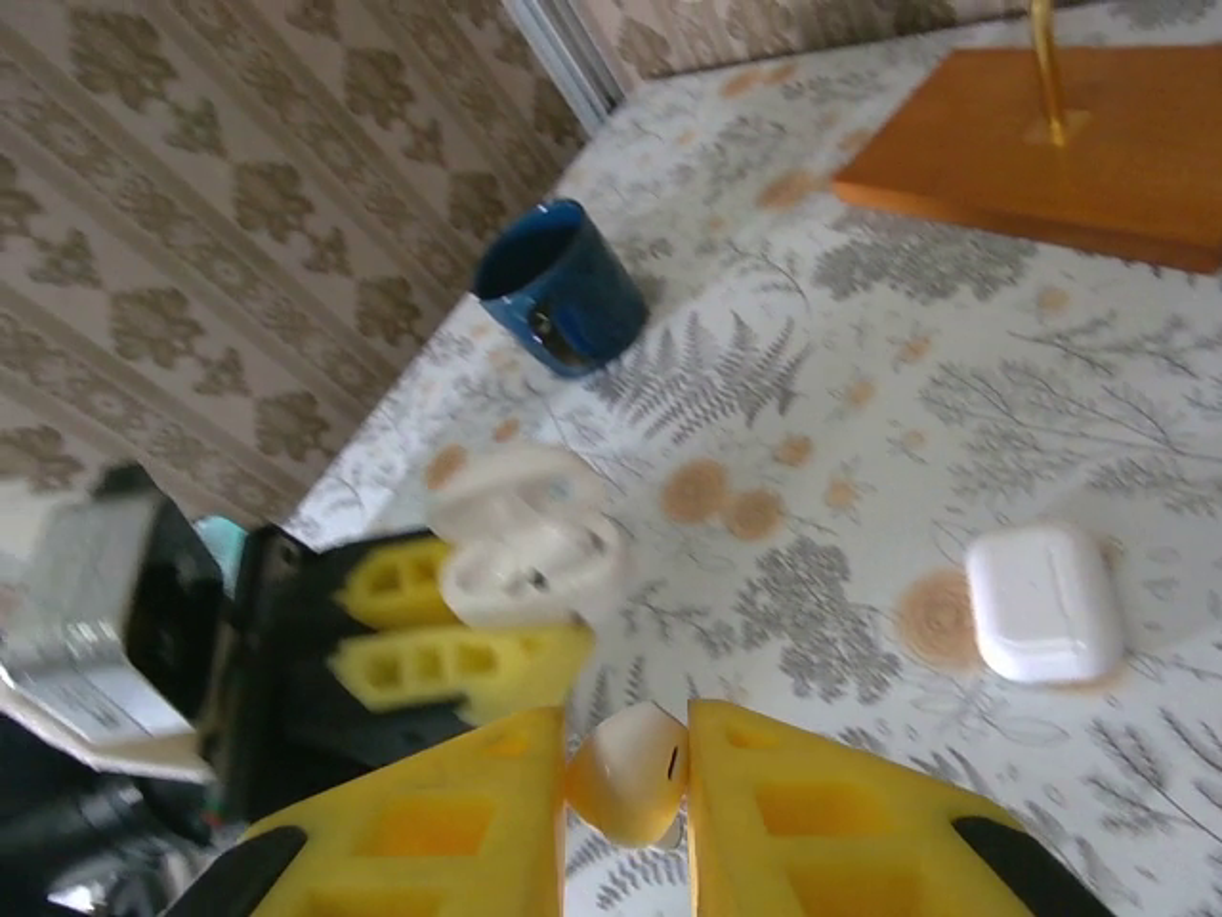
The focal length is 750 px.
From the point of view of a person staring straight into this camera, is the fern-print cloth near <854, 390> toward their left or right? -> left
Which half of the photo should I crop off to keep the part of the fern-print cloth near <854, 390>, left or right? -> left
